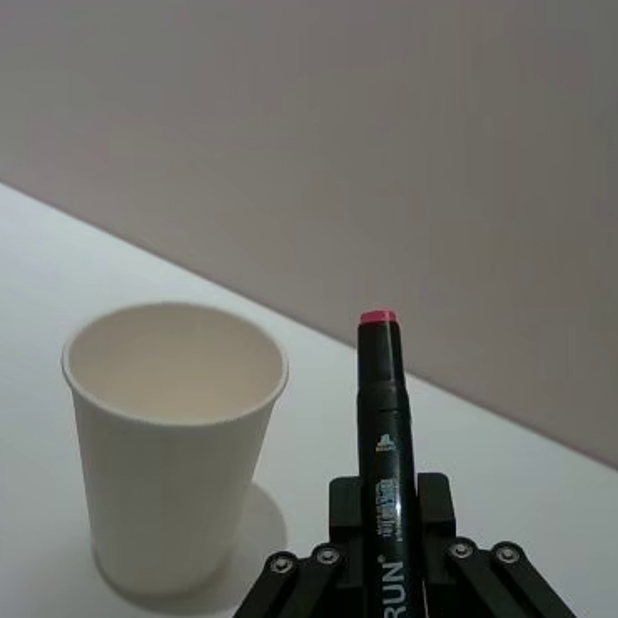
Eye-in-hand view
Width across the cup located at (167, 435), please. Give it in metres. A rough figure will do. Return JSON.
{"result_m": 0.07}
